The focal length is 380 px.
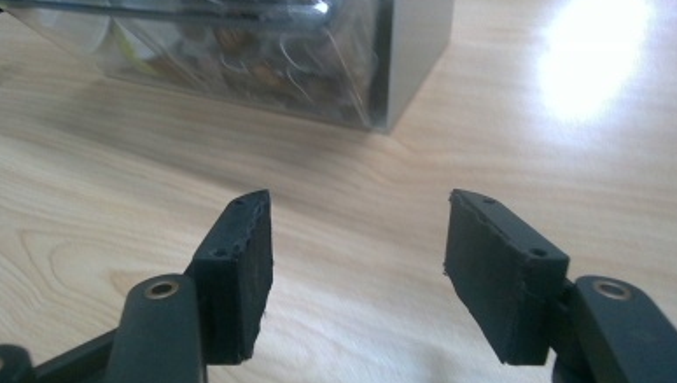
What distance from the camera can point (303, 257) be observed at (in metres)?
0.164

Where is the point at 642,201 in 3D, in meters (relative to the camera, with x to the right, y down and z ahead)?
(0.131, 0.005, 0.166)

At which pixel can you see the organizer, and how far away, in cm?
[247,48], 18.2 cm

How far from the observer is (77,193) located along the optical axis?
211mm

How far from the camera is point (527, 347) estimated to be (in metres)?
0.075

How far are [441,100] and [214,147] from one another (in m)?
0.142

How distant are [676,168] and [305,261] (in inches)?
6.85

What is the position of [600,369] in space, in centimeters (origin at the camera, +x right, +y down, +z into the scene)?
(3.8, 2.6, 5.5)

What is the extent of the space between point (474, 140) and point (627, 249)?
0.085 meters

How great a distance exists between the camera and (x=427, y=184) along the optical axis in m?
0.187

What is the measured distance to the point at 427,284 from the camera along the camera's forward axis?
14.9 cm

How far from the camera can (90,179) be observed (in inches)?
8.63

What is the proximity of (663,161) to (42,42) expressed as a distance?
535mm

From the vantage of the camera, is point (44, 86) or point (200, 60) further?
point (44, 86)

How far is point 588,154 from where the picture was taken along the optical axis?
0.190 meters

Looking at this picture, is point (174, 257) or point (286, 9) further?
point (174, 257)

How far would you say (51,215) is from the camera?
20.0 cm

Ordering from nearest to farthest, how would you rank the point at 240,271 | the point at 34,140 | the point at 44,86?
the point at 240,271, the point at 34,140, the point at 44,86
